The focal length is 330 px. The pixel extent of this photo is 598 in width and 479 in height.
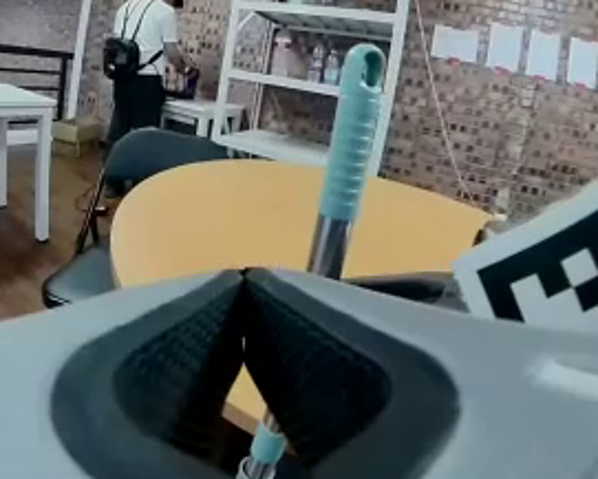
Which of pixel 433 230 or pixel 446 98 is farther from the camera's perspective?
pixel 446 98

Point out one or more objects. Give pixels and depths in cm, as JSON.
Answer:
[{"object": "pole", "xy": [334, 197], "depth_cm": 19.8}]

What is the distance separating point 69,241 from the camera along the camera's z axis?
1.61 m

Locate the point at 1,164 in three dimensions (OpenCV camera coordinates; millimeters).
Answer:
(-1759, -307, 1500)

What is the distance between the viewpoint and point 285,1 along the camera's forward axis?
2.05 meters

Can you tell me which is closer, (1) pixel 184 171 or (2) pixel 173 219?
(2) pixel 173 219

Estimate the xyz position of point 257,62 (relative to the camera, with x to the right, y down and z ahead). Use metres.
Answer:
(-0.306, -1.355, 2.314)

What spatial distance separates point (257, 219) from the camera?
67.6cm

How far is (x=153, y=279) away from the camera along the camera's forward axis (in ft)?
1.39

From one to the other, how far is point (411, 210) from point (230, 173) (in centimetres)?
50.7

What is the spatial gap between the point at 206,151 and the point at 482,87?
1.95 metres

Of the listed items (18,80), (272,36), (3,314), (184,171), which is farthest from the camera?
(18,80)

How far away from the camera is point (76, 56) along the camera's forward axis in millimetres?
2630

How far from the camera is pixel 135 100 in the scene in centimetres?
188.7

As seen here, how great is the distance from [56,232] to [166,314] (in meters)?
2.02

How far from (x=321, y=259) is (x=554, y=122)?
2.55 metres

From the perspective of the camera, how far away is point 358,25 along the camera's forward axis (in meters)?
1.76

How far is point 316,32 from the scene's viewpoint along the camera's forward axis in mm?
2112
